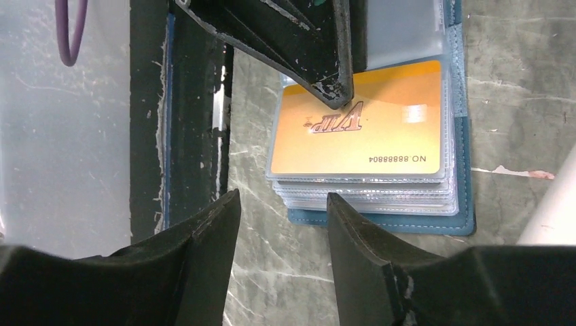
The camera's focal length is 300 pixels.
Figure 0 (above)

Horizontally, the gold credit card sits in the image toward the right.
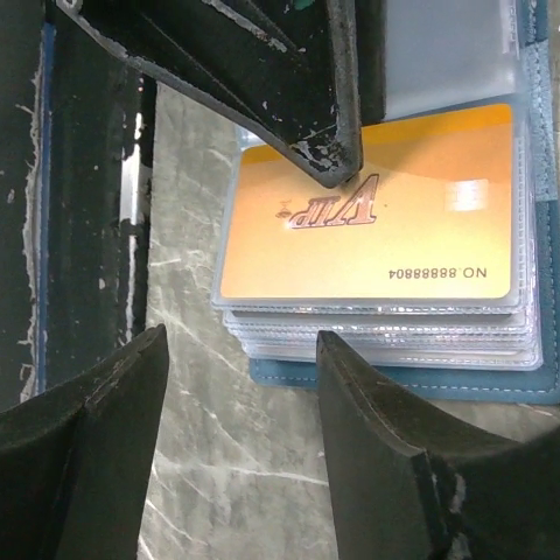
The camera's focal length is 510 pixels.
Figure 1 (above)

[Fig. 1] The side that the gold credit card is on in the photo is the right.
